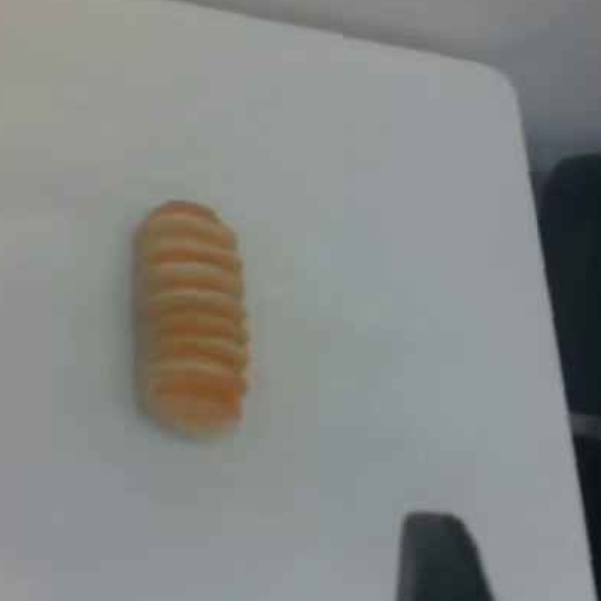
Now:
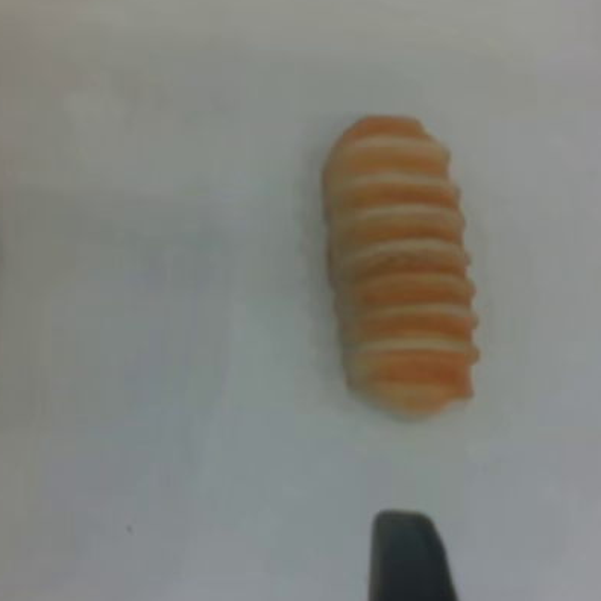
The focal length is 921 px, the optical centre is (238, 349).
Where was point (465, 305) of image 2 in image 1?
[239, 345]
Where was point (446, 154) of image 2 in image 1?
[234, 236]
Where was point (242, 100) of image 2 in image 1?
[73, 184]
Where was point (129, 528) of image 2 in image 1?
out of view
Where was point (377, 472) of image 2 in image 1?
[157, 480]
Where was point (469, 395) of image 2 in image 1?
[239, 417]
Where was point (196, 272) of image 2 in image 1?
[18, 308]
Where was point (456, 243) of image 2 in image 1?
[235, 298]
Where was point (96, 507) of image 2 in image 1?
out of view
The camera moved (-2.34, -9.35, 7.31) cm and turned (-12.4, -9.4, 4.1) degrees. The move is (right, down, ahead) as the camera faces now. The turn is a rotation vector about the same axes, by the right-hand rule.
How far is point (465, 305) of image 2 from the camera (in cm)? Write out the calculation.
In image 1: (239, 345)
Lens distortion: small
Without the rotation = (239, 345) rotated by (12.4, 9.4, -4.1) degrees = (386, 135)
Shift in y = 135 - 305 = -170 px
Pixels from centre = 135 - 349 = -214 px
Depth = (focal length * move down - pixels from centre * move ahead) / shift = (921 * (-9.35) - (-214) * 7.31) / (-170) = (-8611.35 - (-1564.34)) / (-170) = -7047.01 / (-170) = 41.5 cm
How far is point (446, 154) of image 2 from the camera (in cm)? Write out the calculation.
In image 1: (234, 236)
Lens distortion: small
Without the rotation = (234, 236) rotated by (12.4, 9.4, -4.1) degrees = (375, 17)
Shift in y = 17 - 154 = -137 px
Pixels from centre = 17 - 349 = -332 px
Depth = (focal length * move down - pixels from centre * move ahead) / shift = (921 * (-9.35) - (-332) * 7.31) / (-137) = (-8611.35 - (-2426.92)) / (-137) = -6184.43 / (-137) = 45.1 cm
